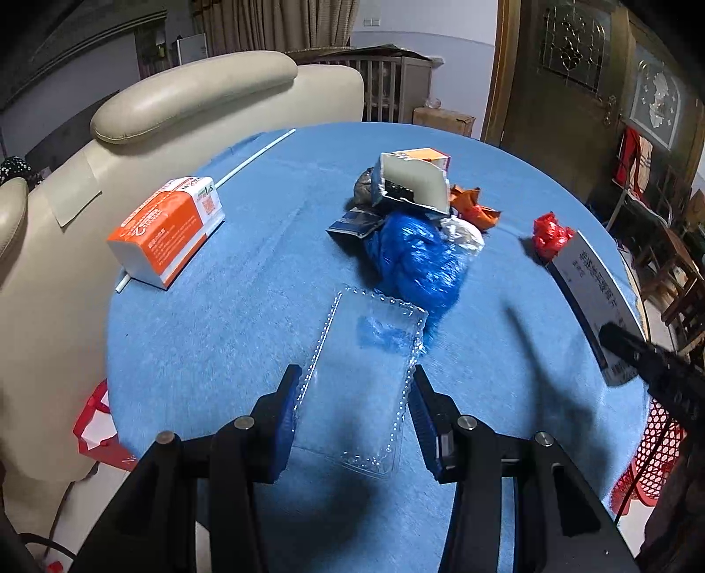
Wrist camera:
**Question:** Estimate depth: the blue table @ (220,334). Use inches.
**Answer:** 8.6 in or so.

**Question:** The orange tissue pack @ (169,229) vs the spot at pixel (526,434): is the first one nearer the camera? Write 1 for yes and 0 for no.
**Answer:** 0

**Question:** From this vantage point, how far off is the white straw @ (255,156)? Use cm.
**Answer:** That's 47.3 cm.

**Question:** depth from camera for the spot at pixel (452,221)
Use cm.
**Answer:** It's roughly 24.4 cm from the lens.

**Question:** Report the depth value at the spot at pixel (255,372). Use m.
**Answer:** 0.197 m from the camera.

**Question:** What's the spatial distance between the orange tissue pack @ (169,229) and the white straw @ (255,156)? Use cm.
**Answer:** ~32.7 cm

